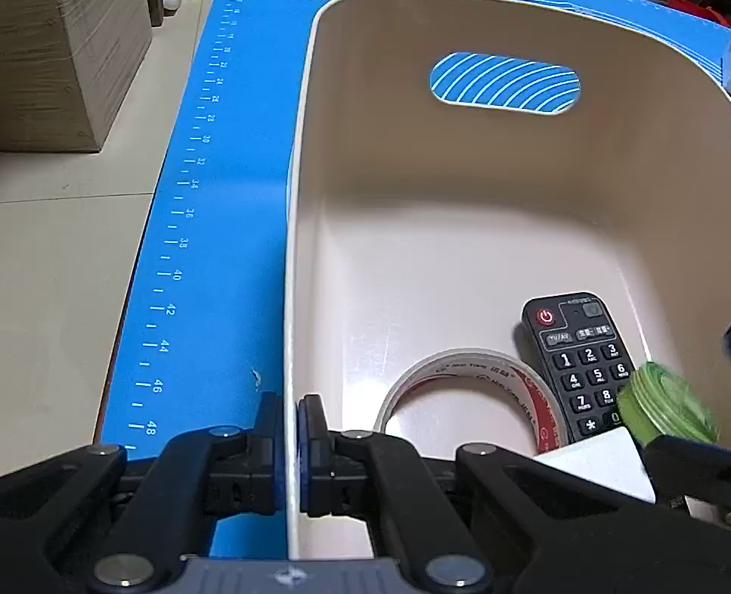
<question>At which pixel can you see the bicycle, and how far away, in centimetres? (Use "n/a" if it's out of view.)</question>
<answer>n/a</answer>
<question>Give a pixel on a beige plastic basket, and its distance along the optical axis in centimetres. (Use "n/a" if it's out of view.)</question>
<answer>(518, 201), 31 cm</answer>
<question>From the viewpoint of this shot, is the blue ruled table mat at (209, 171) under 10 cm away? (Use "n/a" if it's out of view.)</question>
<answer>nope</answer>
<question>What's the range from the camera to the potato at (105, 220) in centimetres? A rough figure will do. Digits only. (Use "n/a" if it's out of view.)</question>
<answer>n/a</answer>
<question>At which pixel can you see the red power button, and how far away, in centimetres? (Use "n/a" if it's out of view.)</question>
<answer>(546, 317), 26 cm</answer>
